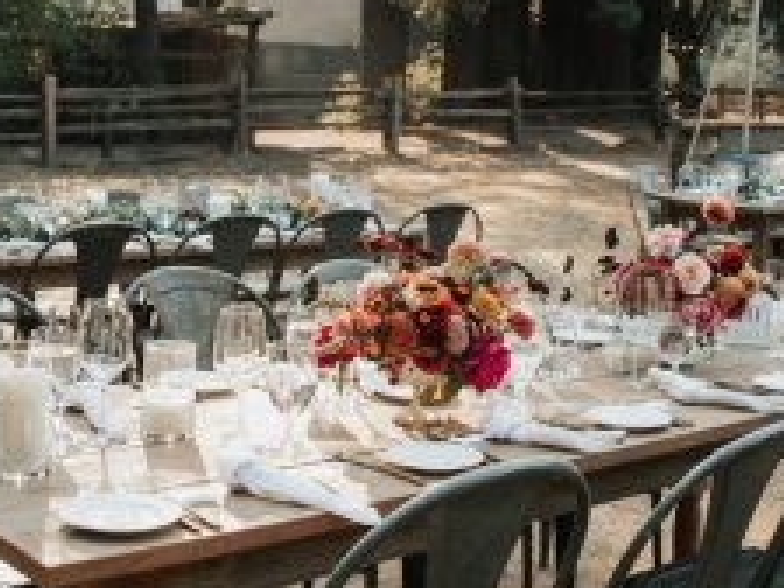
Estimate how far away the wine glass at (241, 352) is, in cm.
363.5
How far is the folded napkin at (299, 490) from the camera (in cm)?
301.8
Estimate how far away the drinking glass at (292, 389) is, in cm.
337.9
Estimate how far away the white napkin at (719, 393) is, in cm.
400.4
